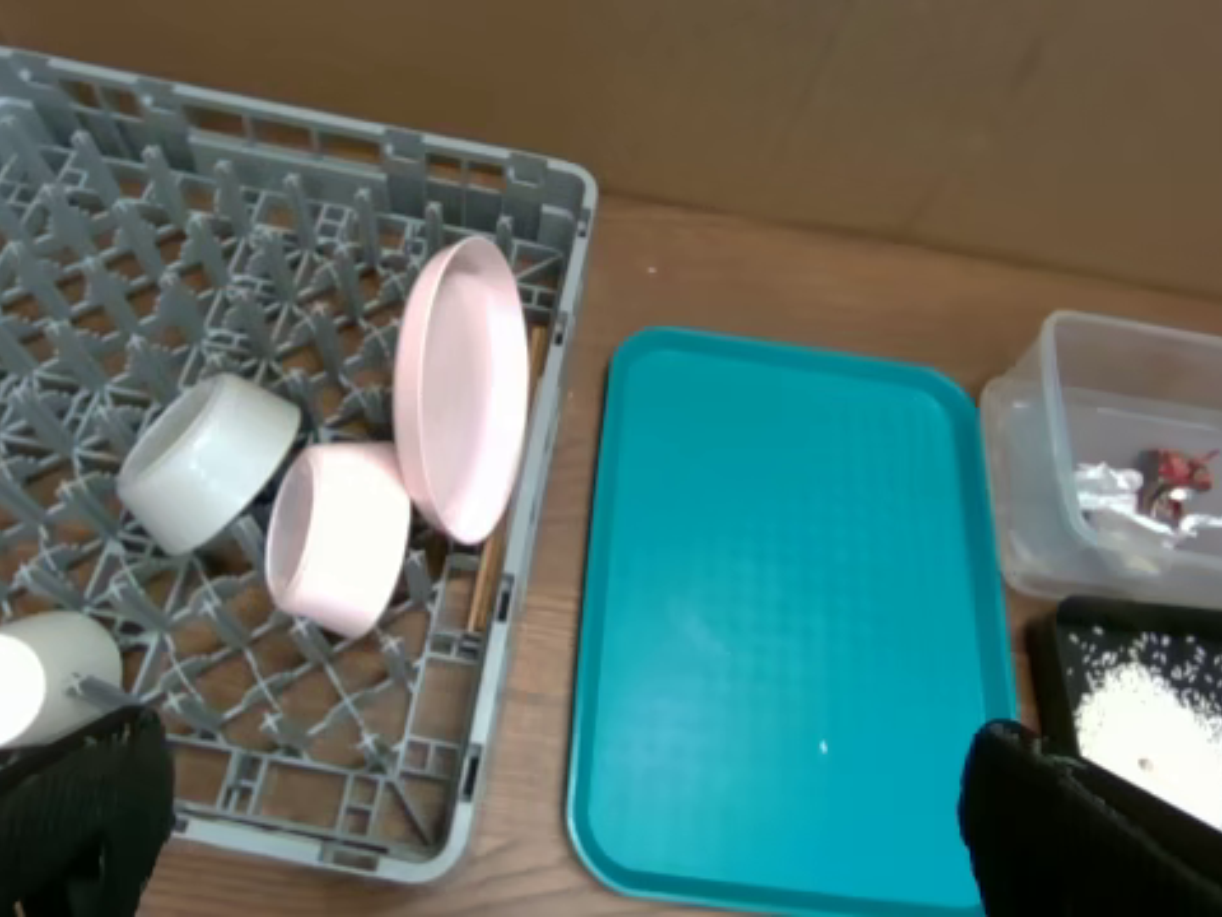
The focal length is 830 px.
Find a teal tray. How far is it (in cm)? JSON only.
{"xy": [798, 678], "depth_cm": 56.9}
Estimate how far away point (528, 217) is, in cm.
66.1
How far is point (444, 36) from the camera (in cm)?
62.8
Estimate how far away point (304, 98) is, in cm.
69.7
